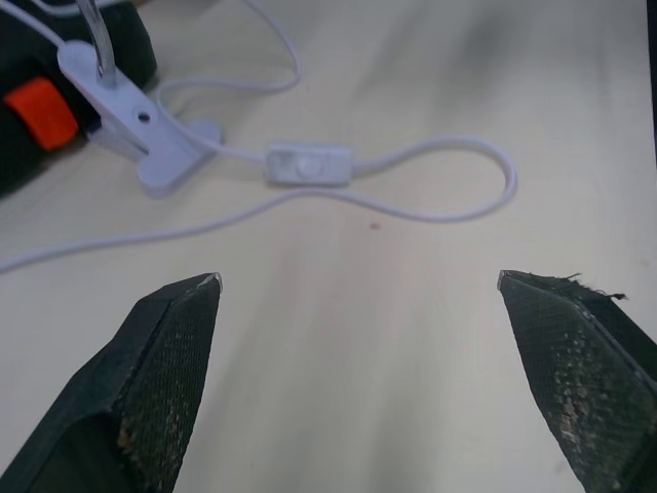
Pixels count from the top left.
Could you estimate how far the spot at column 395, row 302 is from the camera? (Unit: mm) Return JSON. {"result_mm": 220}
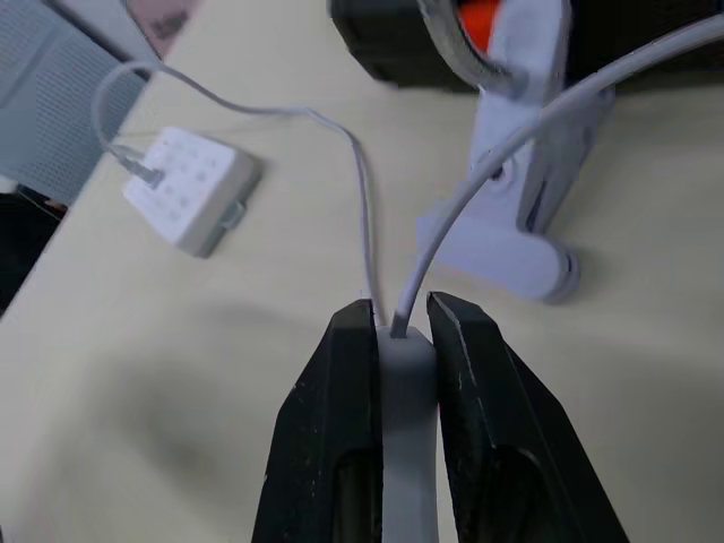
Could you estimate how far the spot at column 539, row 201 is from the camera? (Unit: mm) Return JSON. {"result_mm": 183}
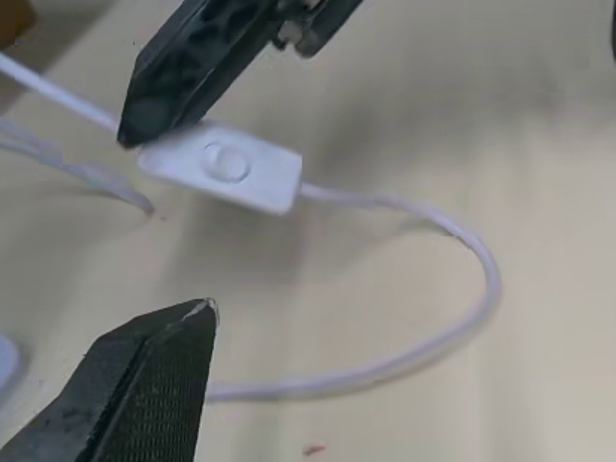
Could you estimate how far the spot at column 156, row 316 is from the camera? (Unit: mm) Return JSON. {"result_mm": 91}
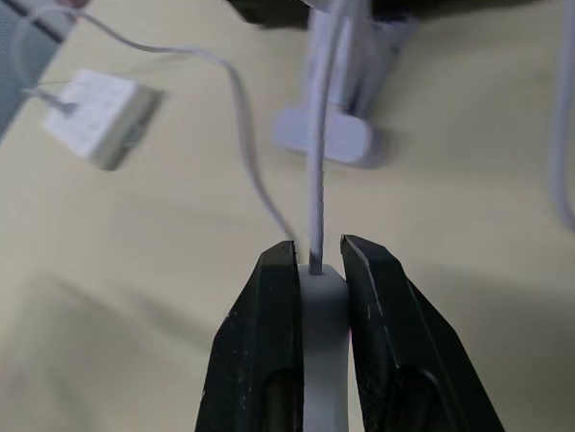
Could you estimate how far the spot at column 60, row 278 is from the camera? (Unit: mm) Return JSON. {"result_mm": 336}
